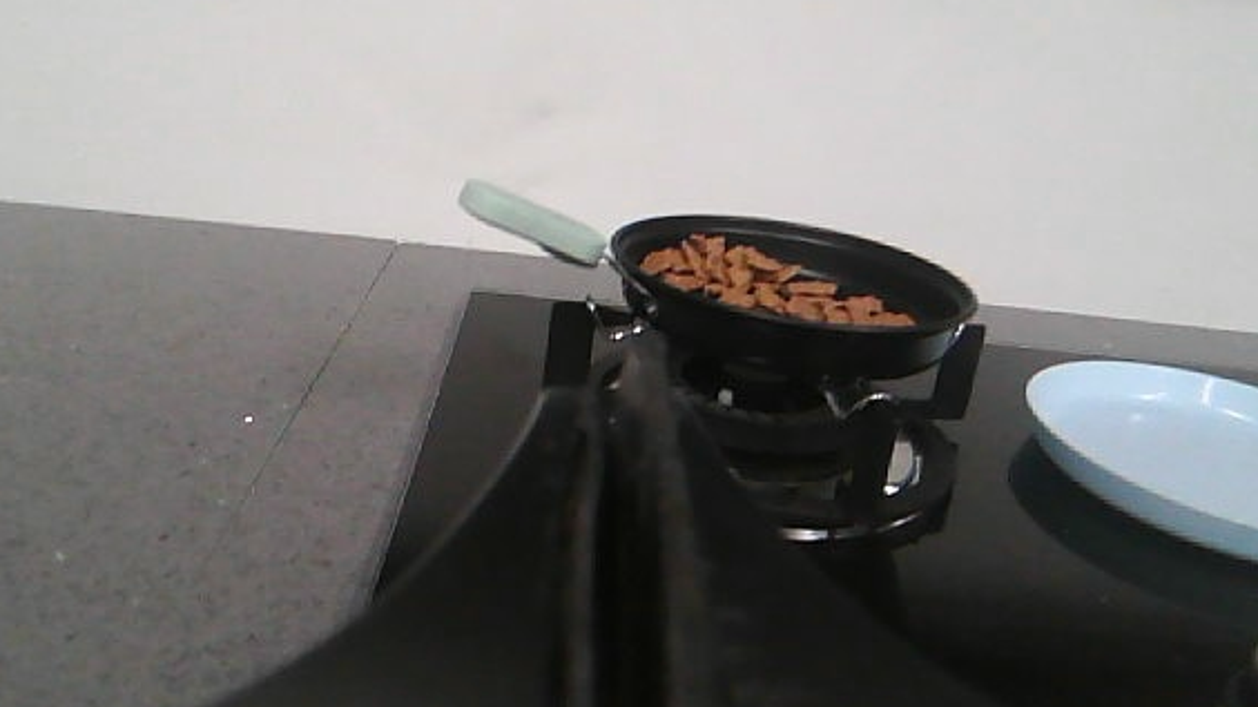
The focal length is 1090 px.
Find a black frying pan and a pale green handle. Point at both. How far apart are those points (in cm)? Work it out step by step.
Black frying pan: pixel (833, 355), depth ≈ 42.4 cm
Pale green handle: pixel (569, 239), depth ≈ 43.2 cm
Gap across the image ≈ 11.2 cm
Depth gap = 43.2 − 42.4 = 0.8 cm
Total distance = √(gap across the image² + depth gap²) = √(11.2² + 0.8²) = 11.2 cm
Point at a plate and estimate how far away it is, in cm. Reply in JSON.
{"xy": [1225, 462], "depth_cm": 53.9}
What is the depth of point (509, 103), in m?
0.739
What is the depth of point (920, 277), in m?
0.528
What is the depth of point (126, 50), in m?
0.720
